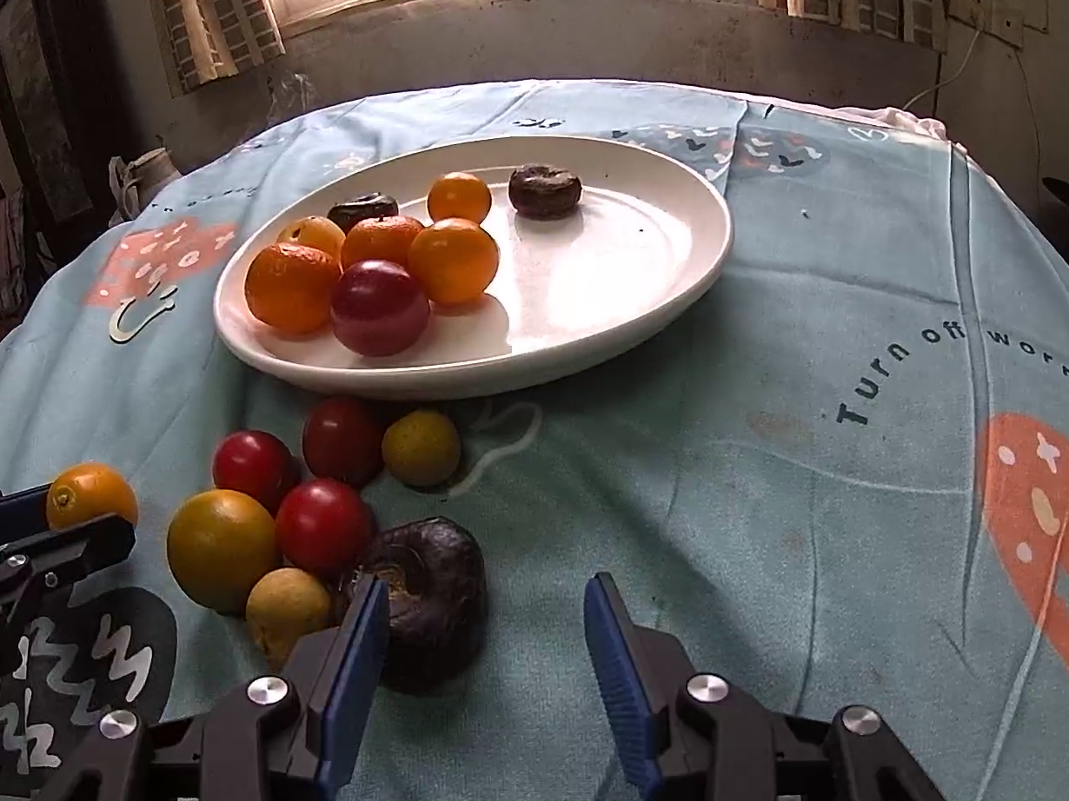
- Reading this photo left to right like a line of text, which comes first, the small yellow-green fruit near (421, 447) or the large yellow-orange round fruit near (222, 549)?
- The large yellow-orange round fruit.
- Reading this image like a line of Arabic text, which would you reach first, the small yellow-green fruit near (421, 447) or the large yellow-orange round fruit near (222, 549)?
- The small yellow-green fruit.
